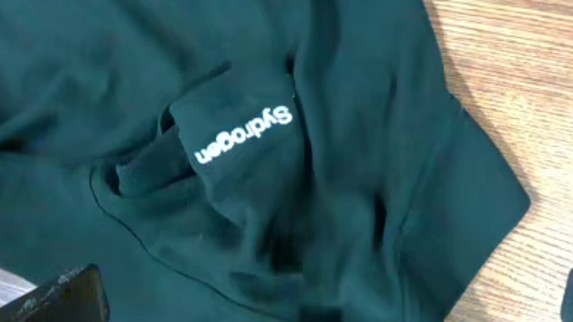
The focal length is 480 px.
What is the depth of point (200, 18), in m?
0.301
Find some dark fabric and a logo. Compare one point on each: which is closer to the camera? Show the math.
Dark fabric: at (146, 2), depth ~ 31.2 cm
Logo: at (229, 138), depth ~ 26.3 cm
Depths: 26.3 < 31.2
Closer to the camera: logo
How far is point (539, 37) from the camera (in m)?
0.253
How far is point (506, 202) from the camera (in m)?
0.250
